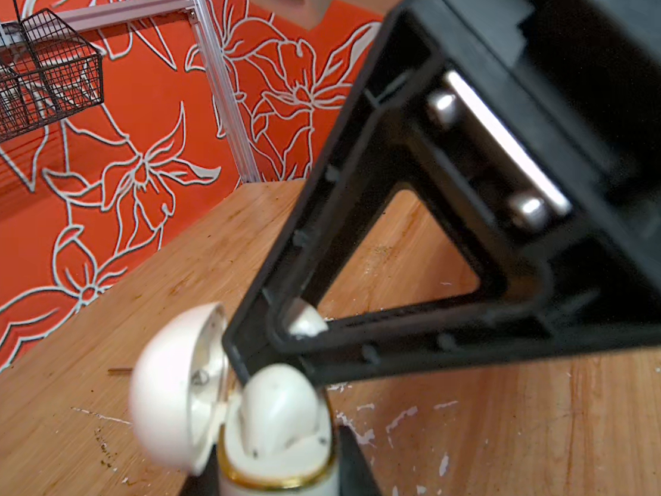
Checking: how far is the point at <6, 190> from my camera right now (cm)? Just the number. Answer: 53
Checking: how far is the point at <38, 294> from my camera right now (cm)? Just the number. Answer: 58
Checking: how far is the point at <271, 273> from my camera right now (cm)? Just the number. Answer: 9
Checking: how far is the point at <580, 136> from my camera right now (cm)? Just the number. Answer: 7
